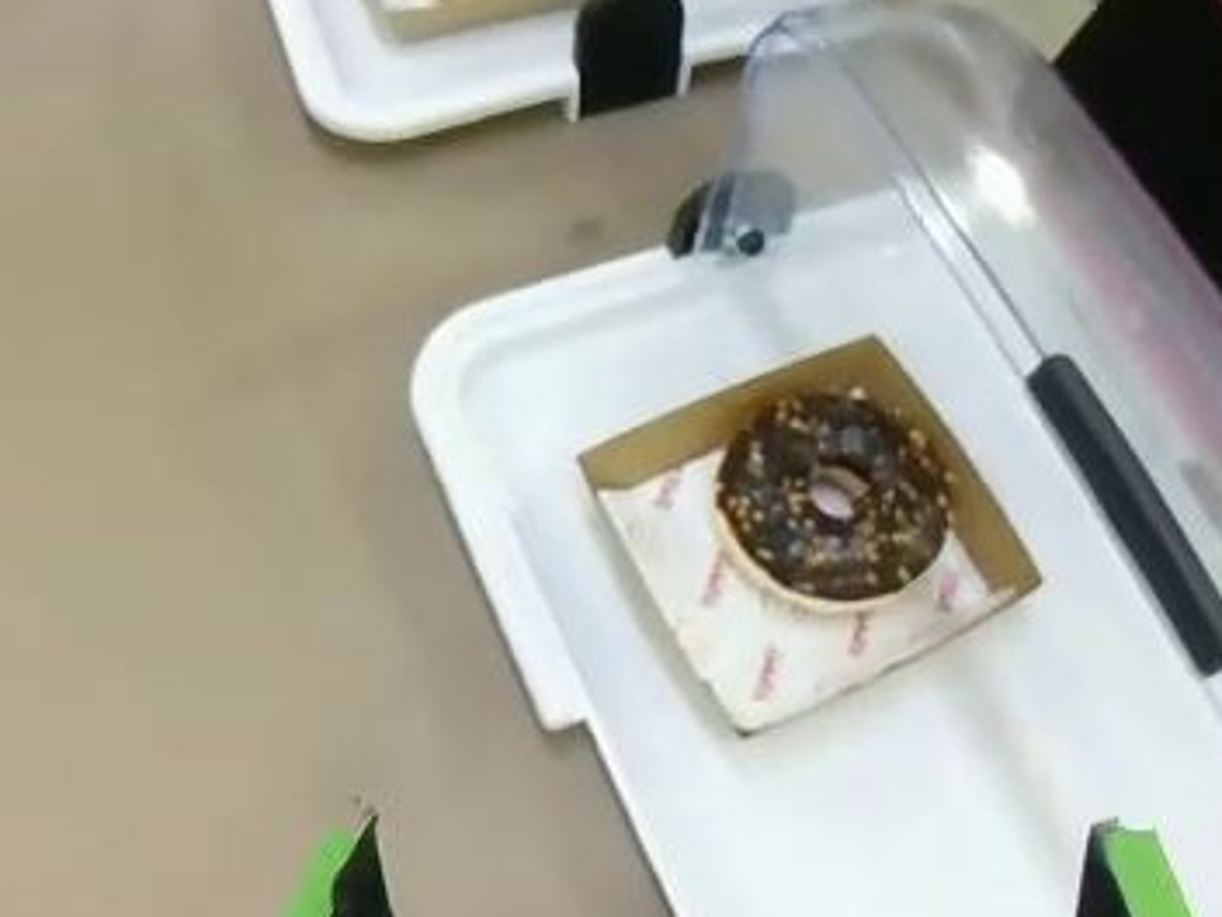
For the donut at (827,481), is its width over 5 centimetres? yep
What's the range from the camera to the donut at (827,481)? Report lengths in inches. Around 19.7 inches.
